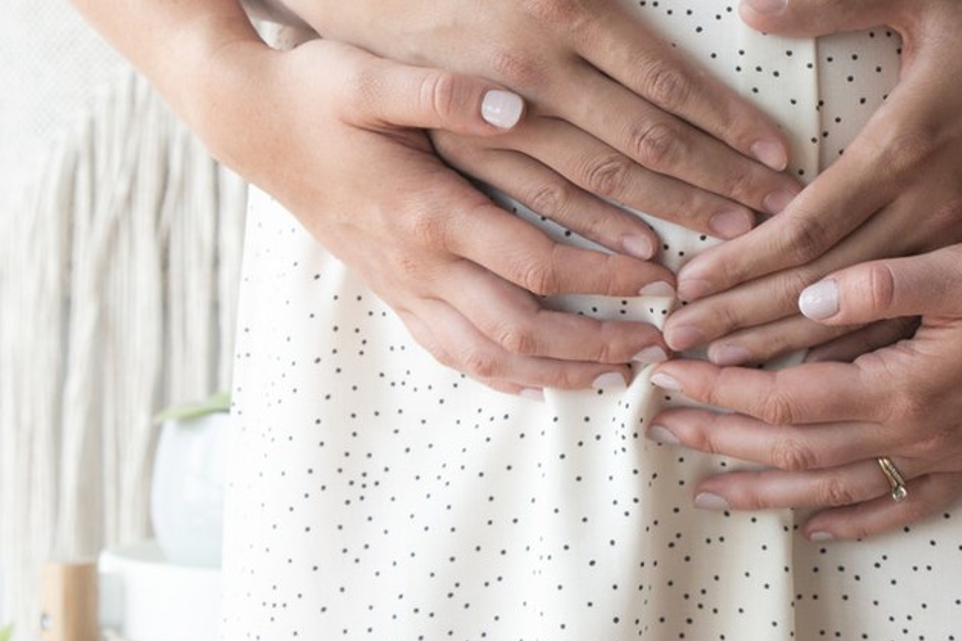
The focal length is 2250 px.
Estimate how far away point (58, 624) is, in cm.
131.0
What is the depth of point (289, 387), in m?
0.771
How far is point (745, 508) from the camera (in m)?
0.730
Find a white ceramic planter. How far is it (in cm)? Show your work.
Location: (190, 488)
Edge pixels: (185, 566), (195, 418)
Size in pixels = √((195 − 185)² + (566 − 418)²) = 148 px
True size ≈ 9.0 cm
Depth = focal length × true size ÷ size in pixels = 2250 × 9.0 ÷ 148 = 136.8 cm
